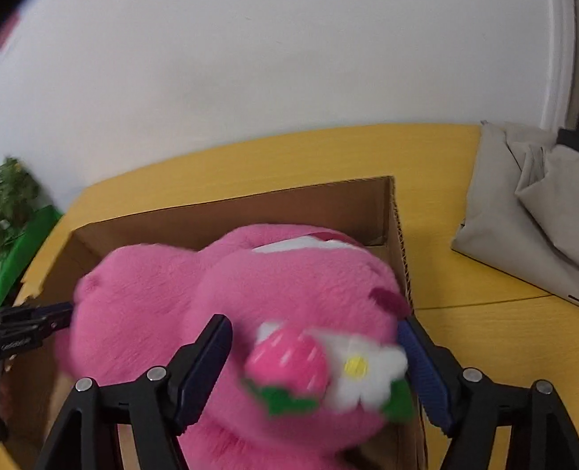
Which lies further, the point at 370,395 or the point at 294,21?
the point at 294,21

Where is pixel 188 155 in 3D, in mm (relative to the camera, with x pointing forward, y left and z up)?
(601, 241, 189)

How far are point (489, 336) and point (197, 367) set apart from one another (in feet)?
0.71

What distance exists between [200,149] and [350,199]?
50.0 cm

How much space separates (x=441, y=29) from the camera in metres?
0.32

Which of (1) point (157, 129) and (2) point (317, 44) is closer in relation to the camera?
(2) point (317, 44)

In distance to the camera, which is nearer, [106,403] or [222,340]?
[106,403]

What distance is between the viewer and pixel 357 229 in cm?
24.6

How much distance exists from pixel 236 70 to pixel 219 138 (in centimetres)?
16.8

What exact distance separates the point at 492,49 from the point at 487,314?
0.48m

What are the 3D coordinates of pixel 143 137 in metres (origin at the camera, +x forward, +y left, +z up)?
(0.603, 0.380, 0.251)

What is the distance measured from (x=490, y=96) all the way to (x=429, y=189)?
1.037 ft

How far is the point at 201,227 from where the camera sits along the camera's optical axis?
0.883 feet

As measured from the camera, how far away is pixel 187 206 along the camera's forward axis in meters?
0.25

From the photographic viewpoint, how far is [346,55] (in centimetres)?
40.6

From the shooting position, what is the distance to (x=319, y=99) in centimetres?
48.3

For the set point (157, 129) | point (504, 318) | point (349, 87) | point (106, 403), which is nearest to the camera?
point (106, 403)

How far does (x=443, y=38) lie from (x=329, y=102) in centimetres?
25.7

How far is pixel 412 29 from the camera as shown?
0.34 meters

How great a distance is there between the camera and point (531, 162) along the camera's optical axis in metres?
0.20

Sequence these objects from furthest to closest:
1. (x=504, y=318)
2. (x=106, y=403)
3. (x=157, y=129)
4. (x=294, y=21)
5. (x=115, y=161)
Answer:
(x=115, y=161) → (x=157, y=129) → (x=294, y=21) → (x=504, y=318) → (x=106, y=403)

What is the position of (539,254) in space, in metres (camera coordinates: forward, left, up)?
(0.181, -0.239, -0.017)

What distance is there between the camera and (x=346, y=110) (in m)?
0.49
